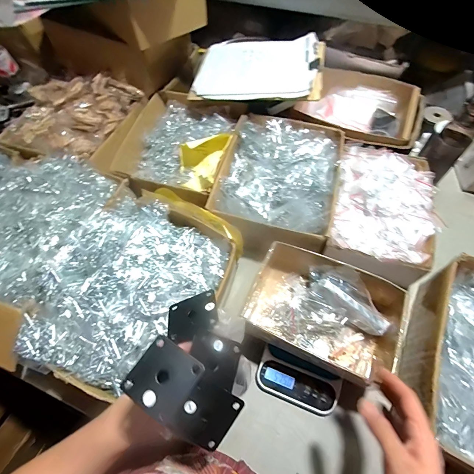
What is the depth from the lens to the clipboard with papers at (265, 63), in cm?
74.9
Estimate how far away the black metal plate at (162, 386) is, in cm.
25.1
